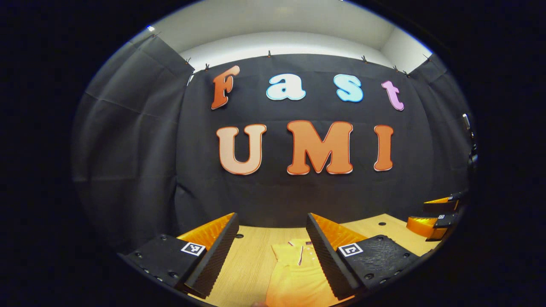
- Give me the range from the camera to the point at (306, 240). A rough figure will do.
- 55 cm
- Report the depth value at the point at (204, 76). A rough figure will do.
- 83 cm
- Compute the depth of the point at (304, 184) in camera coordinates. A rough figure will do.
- 73 cm
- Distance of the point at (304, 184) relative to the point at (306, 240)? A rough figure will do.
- 36 cm
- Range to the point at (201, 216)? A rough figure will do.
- 74 cm
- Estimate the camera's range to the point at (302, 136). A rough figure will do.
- 72 cm
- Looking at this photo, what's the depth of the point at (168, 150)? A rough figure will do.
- 71 cm
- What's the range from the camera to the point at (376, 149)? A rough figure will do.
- 66 cm
